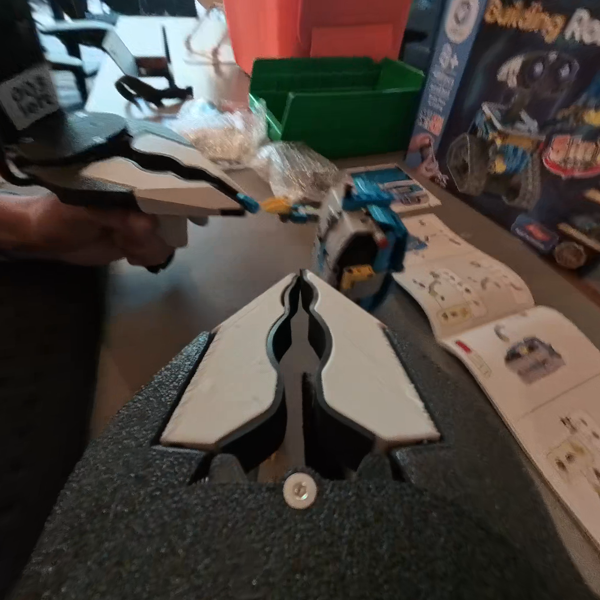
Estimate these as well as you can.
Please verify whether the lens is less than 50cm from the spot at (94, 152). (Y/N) Y
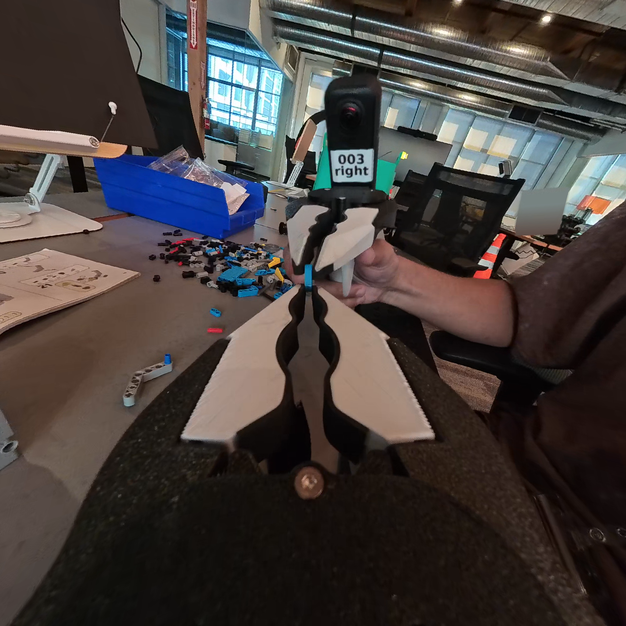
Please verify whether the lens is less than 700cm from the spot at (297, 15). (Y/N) Y
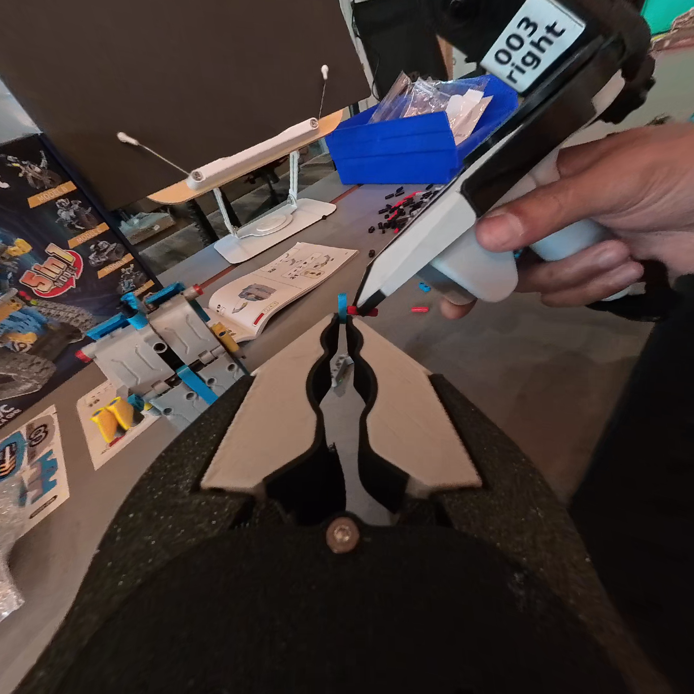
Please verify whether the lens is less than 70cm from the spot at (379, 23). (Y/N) N
